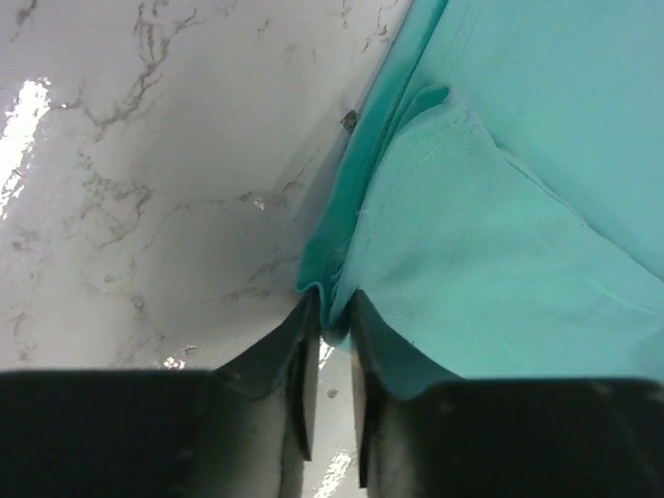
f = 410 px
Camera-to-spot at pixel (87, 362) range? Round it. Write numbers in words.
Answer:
Twelve centimetres.
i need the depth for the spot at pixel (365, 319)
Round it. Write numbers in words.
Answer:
Eleven centimetres.
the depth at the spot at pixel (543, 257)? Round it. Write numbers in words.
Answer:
Eighteen centimetres.
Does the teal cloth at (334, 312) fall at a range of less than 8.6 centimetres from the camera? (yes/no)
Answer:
No.
